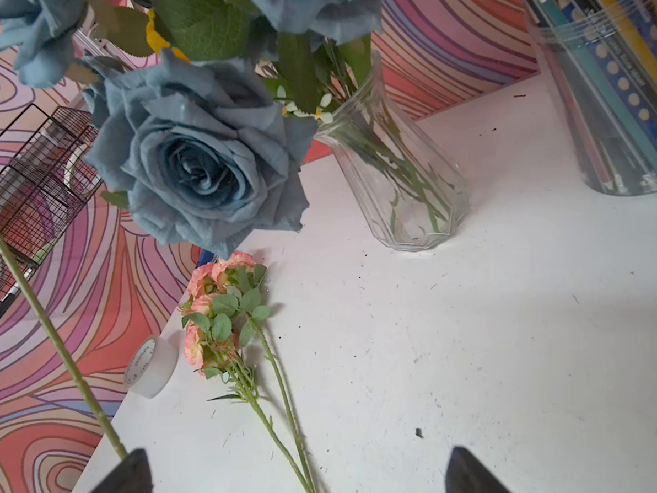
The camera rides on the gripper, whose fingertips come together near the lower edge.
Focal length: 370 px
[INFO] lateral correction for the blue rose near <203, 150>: left
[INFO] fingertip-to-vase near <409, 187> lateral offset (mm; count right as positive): 103
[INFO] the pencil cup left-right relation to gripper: right
